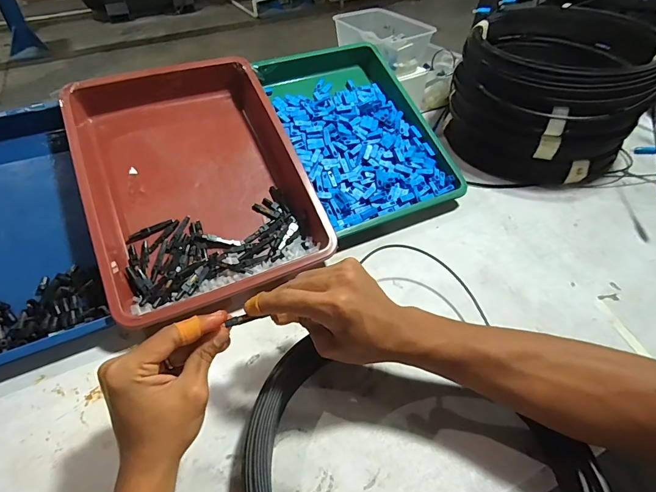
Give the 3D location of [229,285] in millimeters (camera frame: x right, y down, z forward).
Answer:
(-119, 46, 445)

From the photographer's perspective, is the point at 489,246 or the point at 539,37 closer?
the point at 489,246

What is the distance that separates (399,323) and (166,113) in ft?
1.503

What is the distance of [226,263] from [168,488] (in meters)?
0.246

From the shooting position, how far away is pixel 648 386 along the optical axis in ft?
0.938

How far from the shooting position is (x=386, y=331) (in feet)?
1.044

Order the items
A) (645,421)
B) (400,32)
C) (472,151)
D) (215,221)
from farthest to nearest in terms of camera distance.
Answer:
1. (400,32)
2. (472,151)
3. (215,221)
4. (645,421)

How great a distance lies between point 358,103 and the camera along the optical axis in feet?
2.020

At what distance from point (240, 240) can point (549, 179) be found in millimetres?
474

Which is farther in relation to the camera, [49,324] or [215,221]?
[215,221]

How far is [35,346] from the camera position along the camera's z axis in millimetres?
377

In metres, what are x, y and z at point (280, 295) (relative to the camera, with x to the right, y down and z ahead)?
(-0.039, 0.039, 0.302)

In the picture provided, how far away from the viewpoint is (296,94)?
0.598 metres

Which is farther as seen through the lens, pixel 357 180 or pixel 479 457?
pixel 357 180

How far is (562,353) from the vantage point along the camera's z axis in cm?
31.4

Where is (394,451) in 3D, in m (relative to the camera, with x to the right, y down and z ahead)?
(0.055, 0.176, 0.343)

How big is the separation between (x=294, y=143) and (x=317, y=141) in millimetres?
34

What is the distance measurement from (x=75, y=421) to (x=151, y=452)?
144 millimetres

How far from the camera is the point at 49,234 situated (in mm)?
435

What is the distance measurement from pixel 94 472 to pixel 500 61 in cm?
65.8

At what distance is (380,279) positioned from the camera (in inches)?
19.22

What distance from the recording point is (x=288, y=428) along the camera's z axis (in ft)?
1.156

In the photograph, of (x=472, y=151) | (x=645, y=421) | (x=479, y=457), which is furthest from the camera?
(x=472, y=151)
